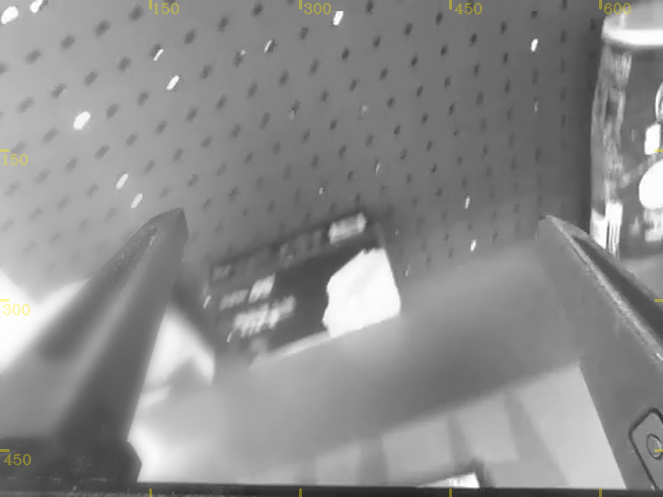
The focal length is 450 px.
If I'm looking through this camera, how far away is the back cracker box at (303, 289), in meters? 0.401 m
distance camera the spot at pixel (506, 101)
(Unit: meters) 0.380 m
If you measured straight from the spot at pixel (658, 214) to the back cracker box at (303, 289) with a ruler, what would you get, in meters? 0.300 m
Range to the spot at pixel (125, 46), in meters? 0.297 m
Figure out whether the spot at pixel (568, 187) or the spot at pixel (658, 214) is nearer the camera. the spot at pixel (658, 214)
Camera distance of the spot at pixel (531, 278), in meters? 0.433 m
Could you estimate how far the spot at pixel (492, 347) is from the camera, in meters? 0.389 m
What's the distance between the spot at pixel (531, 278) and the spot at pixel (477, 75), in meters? 0.195 m
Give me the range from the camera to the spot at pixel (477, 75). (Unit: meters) 0.362 m
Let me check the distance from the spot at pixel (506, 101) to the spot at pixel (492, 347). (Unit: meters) 0.208 m
